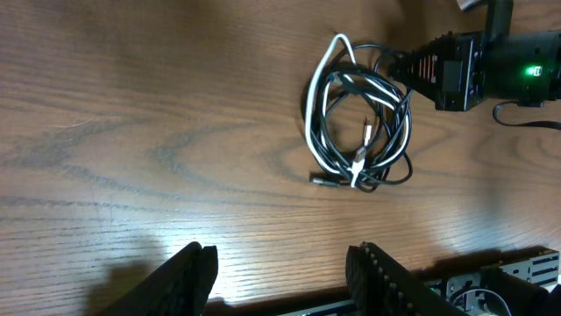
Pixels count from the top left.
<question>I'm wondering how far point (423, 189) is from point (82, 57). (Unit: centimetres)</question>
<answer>Around 42.7 cm, point to point.</answer>
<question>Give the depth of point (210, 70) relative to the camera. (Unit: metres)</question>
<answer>Maybe 0.284 m.</answer>
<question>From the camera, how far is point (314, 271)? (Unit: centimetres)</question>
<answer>Approximately 34.5 cm.</answer>
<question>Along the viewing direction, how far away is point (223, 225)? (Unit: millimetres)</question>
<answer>299 mm, roughly.</answer>
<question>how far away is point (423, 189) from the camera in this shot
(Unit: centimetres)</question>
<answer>Looks like 40.4 cm.</answer>
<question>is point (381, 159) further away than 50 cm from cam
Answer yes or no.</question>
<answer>no</answer>
